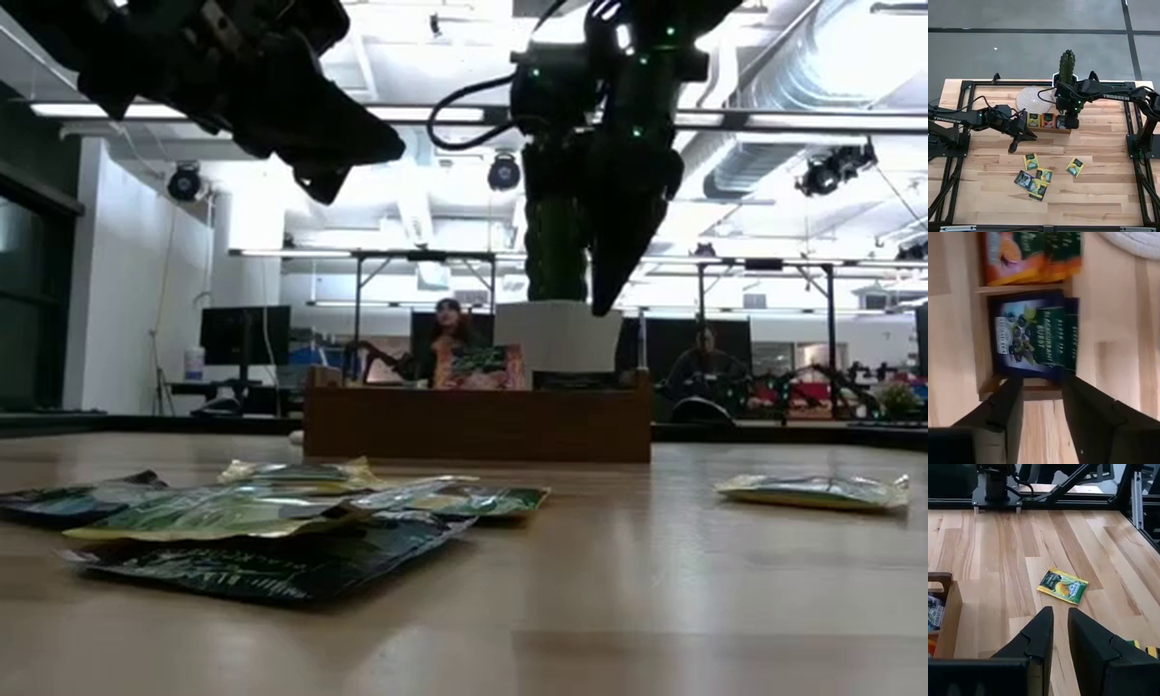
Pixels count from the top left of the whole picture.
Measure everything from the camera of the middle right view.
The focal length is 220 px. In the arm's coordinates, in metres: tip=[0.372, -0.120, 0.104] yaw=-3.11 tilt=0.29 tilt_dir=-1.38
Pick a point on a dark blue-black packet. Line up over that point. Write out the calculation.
Dark blue-black packet: pixel (1035, 338)
Going straight down, the gripper lands at: (1042, 362)
Error right in the image ≈ -0.005 m
Error up in the image ≈ 0.019 m
Image right, in the arm's axes = (cos(yaw), sin(yaw)) = (cos(-3.11), sin(-3.11)) = (-1.000, -0.032)
Image up, in the arm's axes = (-sin(yaw), cos(yaw)) = (0.032, -1.000)
Move = error right × image right + error up × image up = -0.005 × (-1.000, -0.032) + 0.019 × (0.032, -1.000) = (0.006, -0.019) m
Goal = tip + move = (0.372, -0.120) + (0.006, -0.019) = (0.378, -0.139) m
Length of the move = √(0.006² + (-0.019)²) = 0.01992 m
Already lined up (within 0.02 m)? 0.01992 < 0.02, so yes
